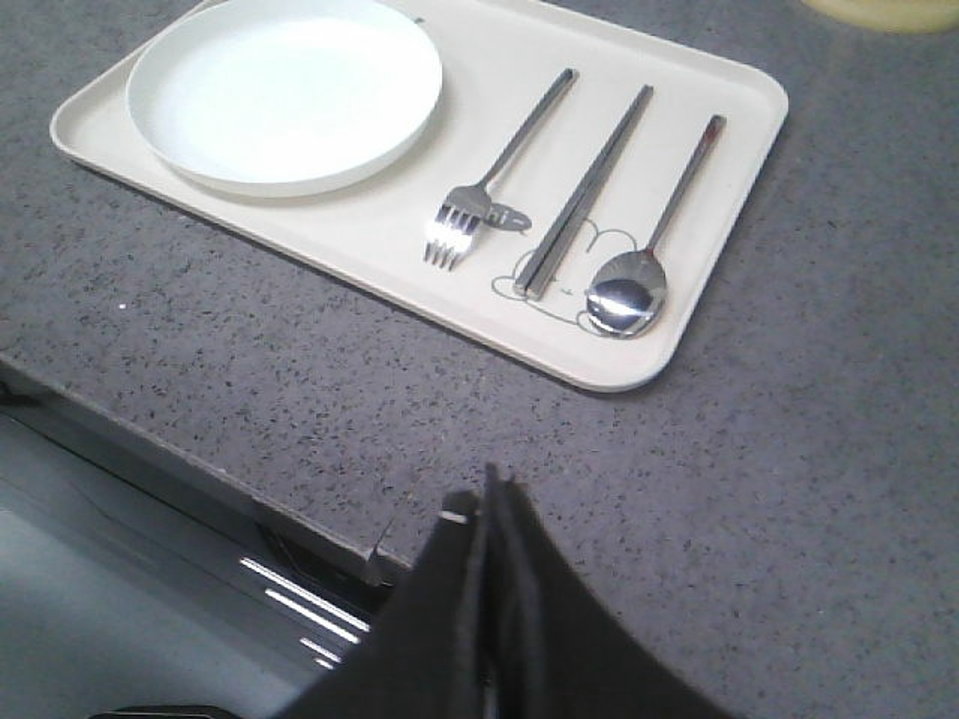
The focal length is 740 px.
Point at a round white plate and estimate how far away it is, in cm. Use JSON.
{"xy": [267, 98], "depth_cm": 45.6}
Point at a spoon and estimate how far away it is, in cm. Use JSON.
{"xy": [627, 291], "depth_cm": 36.7}
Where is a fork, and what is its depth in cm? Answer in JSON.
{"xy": [468, 202], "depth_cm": 39.6}
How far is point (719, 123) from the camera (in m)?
0.45
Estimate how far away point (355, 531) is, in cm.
30.6
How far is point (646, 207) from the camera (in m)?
0.41
